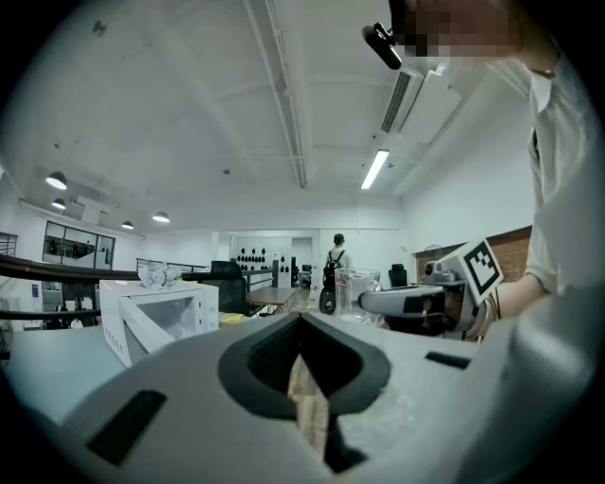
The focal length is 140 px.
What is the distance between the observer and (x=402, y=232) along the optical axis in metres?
3.85

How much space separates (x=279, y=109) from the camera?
1.71 m

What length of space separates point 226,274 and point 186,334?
787mm

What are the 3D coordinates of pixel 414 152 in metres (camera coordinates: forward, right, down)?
(2.363, 2.494, -1.959)

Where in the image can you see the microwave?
(156, 317)

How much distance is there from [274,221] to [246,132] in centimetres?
237.5

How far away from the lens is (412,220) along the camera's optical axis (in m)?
3.56

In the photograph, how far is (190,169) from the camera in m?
3.03

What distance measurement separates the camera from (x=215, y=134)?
2177 mm

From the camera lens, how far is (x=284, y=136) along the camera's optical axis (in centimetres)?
244.6

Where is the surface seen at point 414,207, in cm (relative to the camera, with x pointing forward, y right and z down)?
(345.6, 327.3, -97.0)

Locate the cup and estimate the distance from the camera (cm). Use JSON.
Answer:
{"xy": [352, 288], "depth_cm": 18.5}

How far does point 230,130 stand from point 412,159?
3.99 m

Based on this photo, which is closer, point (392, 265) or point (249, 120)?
point (249, 120)

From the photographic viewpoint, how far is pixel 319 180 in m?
3.89

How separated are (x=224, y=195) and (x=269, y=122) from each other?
2.90 metres

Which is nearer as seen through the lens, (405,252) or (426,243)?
(426,243)

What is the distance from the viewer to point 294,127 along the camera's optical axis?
2072 mm

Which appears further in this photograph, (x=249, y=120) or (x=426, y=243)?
(x=426, y=243)
